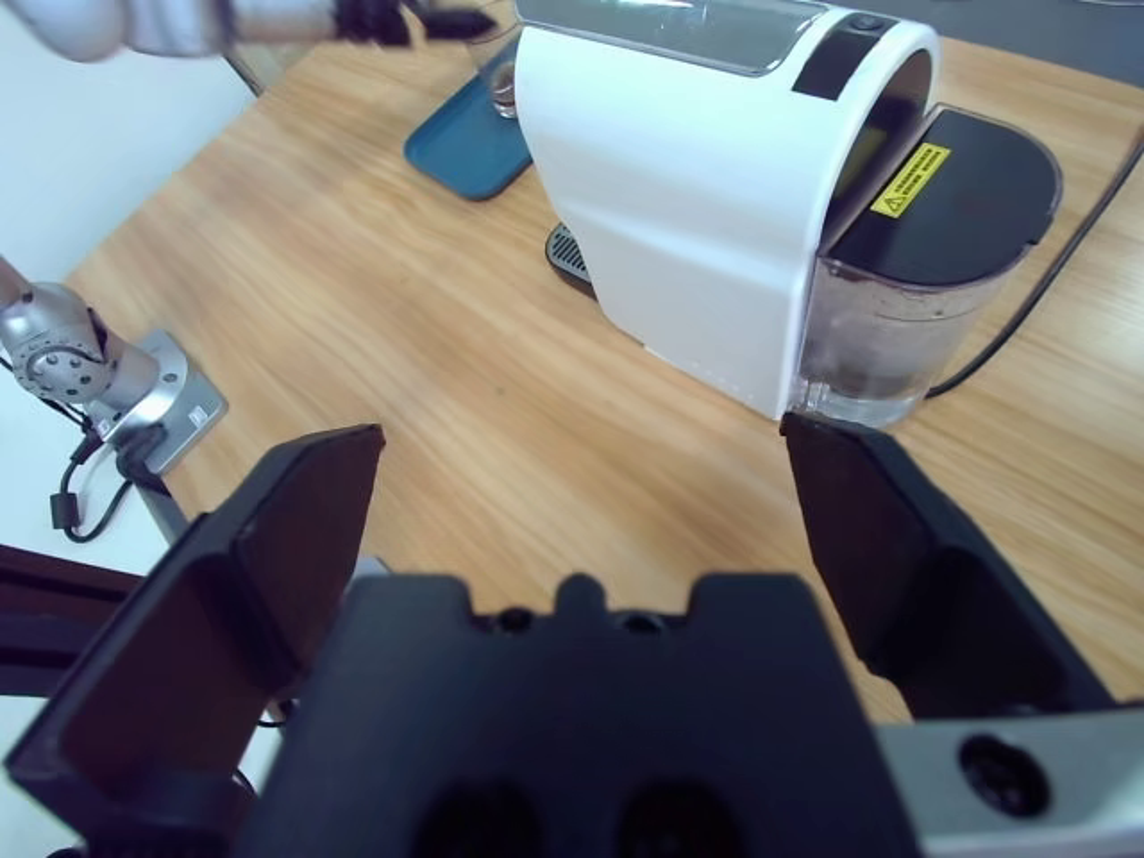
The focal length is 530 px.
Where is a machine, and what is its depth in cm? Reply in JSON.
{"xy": [715, 199], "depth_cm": 24.9}
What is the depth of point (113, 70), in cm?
69.1
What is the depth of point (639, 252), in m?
0.33
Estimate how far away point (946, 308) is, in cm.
22.3
